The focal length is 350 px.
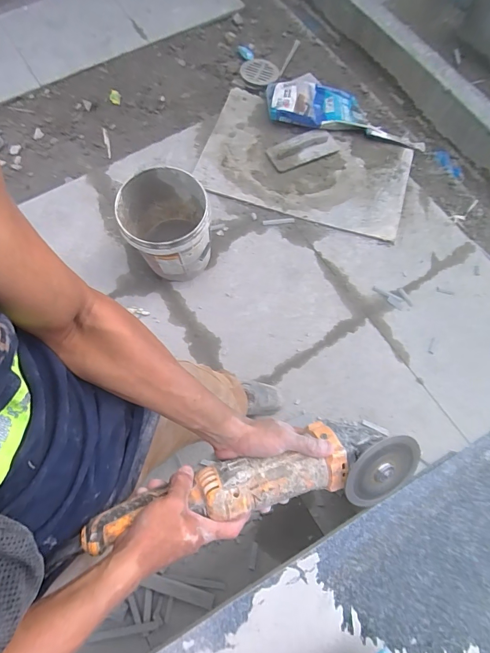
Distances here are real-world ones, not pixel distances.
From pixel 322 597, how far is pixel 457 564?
0.559 feet

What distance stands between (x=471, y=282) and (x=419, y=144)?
64.9 cm

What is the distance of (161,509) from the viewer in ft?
1.18

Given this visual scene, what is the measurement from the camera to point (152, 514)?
1.168ft

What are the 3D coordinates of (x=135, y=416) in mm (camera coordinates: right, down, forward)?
(-138, 113, 439)

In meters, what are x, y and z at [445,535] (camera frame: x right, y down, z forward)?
(0.249, 0.259, 0.435)

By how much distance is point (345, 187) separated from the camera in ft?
4.71

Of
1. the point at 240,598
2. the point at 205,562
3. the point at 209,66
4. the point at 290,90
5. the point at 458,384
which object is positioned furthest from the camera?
the point at 209,66

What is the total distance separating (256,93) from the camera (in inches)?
61.56

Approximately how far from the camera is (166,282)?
1.37m

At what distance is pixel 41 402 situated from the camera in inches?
12.15

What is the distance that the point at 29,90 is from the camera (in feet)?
5.70

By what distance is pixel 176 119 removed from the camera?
5.528ft

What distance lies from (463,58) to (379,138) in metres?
0.73

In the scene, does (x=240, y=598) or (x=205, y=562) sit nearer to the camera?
(x=240, y=598)

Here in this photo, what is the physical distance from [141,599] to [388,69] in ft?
7.62

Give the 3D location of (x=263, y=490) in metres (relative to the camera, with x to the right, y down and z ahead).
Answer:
(0.021, 0.188, 0.399)

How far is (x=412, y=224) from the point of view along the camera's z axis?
1.41m

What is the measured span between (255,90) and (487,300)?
131.3cm

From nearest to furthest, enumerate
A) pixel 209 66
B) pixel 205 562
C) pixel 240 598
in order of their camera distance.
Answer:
pixel 240 598 < pixel 205 562 < pixel 209 66

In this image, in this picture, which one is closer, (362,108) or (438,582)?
(438,582)

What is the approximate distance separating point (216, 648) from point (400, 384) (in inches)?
40.48

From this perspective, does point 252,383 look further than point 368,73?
No
